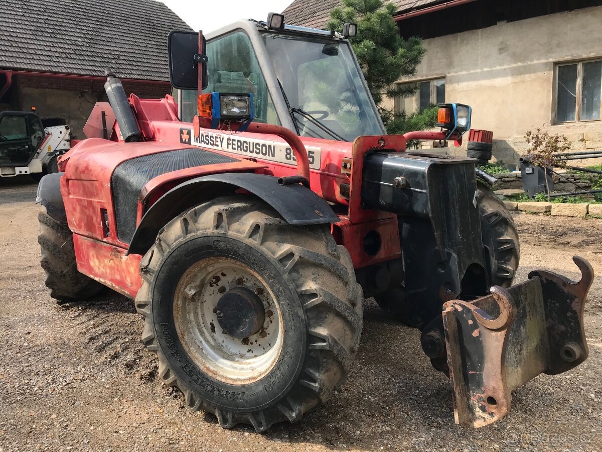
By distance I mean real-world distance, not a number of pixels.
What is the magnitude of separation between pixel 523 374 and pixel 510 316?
0.59 m

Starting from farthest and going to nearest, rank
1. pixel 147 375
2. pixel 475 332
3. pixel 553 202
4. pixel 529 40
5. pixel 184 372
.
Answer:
pixel 529 40 → pixel 553 202 → pixel 147 375 → pixel 184 372 → pixel 475 332

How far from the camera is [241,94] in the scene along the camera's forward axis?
2596 mm

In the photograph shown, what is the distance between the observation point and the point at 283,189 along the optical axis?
8.77ft

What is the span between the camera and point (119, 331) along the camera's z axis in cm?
413

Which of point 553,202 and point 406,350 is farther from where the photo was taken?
point 553,202

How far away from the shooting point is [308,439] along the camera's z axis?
103 inches

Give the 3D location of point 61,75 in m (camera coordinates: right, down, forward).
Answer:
(-7.60, -4.79, 16.52)

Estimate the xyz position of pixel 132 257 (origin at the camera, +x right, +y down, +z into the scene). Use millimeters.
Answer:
(-1160, 219, 3574)

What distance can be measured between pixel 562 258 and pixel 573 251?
540 mm

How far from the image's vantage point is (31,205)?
12000mm

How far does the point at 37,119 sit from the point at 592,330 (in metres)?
16.3

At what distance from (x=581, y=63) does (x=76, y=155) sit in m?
10.0

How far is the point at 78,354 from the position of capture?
3717 millimetres

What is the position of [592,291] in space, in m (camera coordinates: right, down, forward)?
(2.82, 0.63, 5.04)

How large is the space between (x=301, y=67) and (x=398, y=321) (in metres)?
2.14

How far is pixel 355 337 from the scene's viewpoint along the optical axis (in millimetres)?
2516

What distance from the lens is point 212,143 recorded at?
12.0 ft

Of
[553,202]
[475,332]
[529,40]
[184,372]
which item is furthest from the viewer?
[529,40]

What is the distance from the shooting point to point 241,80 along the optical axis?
3.59 meters

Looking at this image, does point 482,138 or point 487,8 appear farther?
point 487,8

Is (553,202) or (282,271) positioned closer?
(282,271)

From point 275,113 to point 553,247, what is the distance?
533 cm
